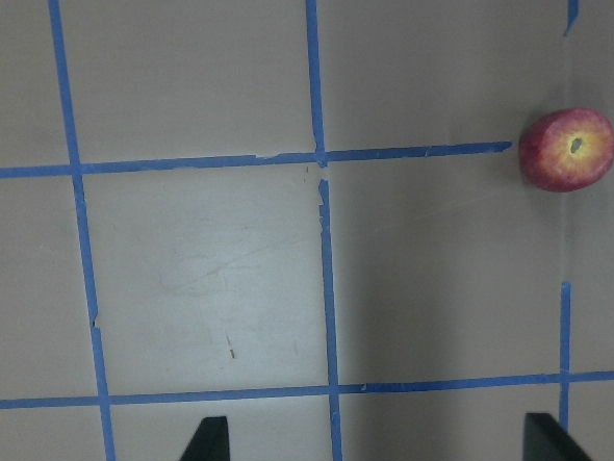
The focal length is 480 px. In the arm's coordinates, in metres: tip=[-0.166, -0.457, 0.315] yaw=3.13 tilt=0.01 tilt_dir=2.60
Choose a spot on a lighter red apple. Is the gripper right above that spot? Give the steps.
Lighter red apple: at (567, 148)
Spot straight below the gripper: (347, 270)
Gap right in the image ≈ 0.186 m
Gap up in the image ≈ 0.109 m
Image right, in the arm's axes = (cos(yaw), sin(yaw)) = (cos(3.13), sin(3.13)) = (-1.000, 0.012)
Image up, in the arm's axes = (-sin(yaw), cos(yaw)) = (-0.012, -1.000)
Move = gap right × image right + gap up × image up = 0.186 × (-1.000, 0.012) + 0.109 × (-0.012, -1.000) = (-0.187, -0.107) m
Goal = tip + move = (-0.166, -0.457) + (-0.187, -0.107) = (-0.353, -0.564) m
Length of the move = √((-0.187)² + (-0.107)²) = 0.215 m
Lined up (within 0.02 m)? 0.215 ≥ 0.02, so no
